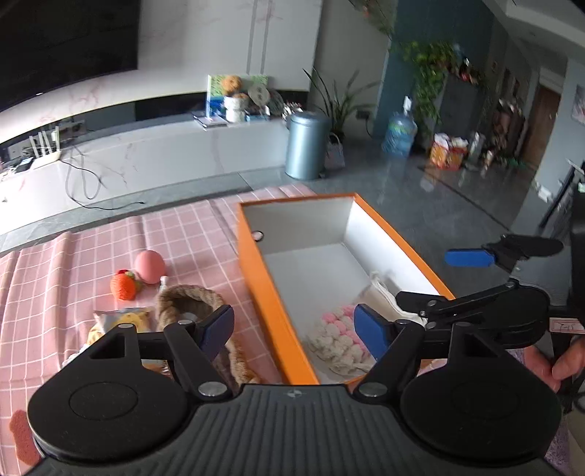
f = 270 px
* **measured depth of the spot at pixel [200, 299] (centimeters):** 35
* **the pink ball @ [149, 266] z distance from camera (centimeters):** 38
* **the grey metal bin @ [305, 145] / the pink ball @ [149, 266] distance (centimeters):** 133
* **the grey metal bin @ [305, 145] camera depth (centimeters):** 152
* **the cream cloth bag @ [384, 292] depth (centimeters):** 38
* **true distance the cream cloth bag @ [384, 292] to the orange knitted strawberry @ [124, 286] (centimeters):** 39
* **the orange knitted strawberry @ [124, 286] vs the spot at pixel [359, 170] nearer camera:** orange knitted strawberry @ [124, 286]
